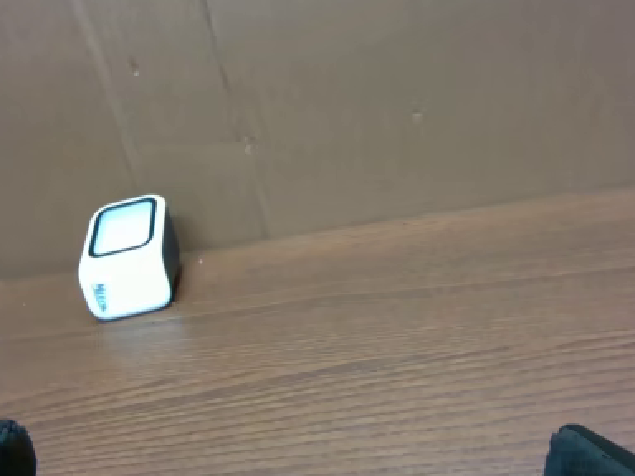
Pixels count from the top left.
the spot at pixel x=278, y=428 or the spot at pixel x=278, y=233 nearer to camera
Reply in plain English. The spot at pixel x=278, y=428 is the nearer one.
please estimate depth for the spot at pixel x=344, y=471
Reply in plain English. 312 millimeters, roughly.
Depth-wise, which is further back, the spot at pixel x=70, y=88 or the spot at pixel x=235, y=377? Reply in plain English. The spot at pixel x=70, y=88 is the farther one.
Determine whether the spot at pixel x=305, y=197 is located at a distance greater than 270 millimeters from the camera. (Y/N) Y
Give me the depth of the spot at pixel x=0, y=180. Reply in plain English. About 667 millimeters from the camera.
